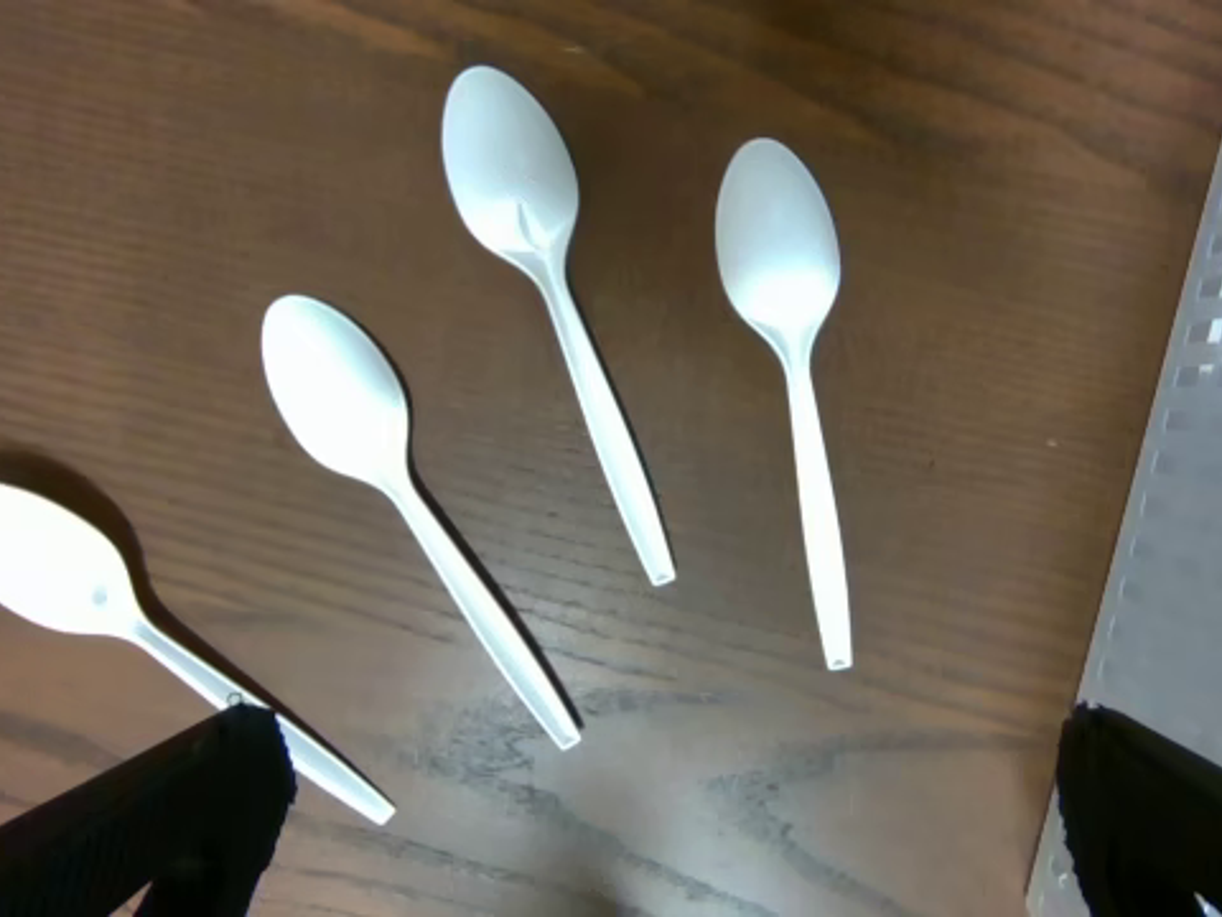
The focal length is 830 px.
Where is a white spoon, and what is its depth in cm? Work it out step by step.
Position in the image: (772, 217)
Opposite edges: (759, 140), (846, 665)
Apparent span = √((846 - 759)² + (665 - 140)²) = 532 px
Physical span ≈ 16.9 cm
Distance = focal length × physical span / apparent span = 830 × 16.9 / 532 = 26.4 cm
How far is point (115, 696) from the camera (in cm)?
27.0
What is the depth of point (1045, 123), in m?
0.256
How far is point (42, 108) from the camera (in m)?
0.249
